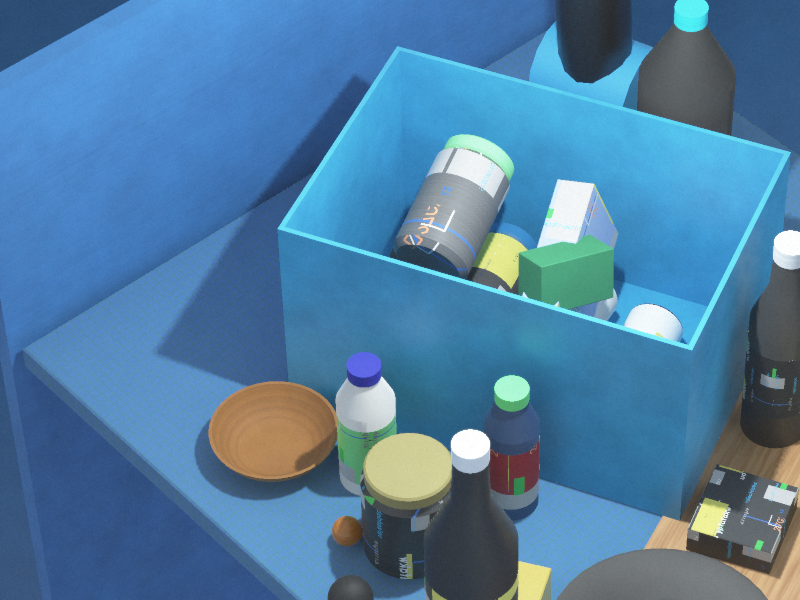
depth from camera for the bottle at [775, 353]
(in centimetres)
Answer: 256
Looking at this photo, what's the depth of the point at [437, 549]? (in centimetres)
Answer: 233
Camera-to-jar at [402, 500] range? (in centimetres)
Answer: 248
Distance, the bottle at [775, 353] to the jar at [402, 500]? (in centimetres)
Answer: 36
